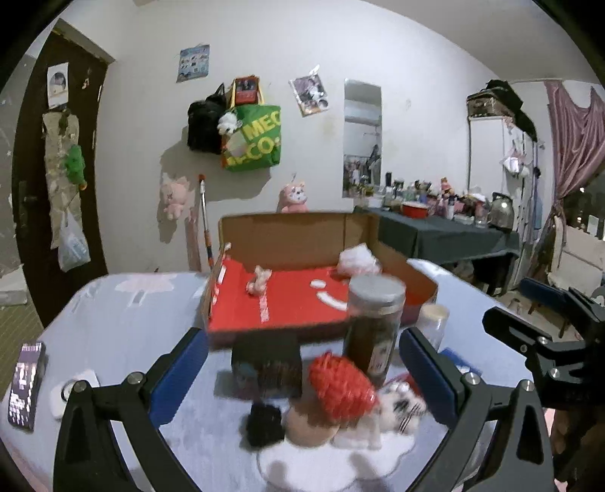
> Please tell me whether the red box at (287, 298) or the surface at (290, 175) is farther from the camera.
surface at (290, 175)
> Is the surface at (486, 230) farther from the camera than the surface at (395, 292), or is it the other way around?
surface at (486, 230)
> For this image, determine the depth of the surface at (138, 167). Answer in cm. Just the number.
111.8
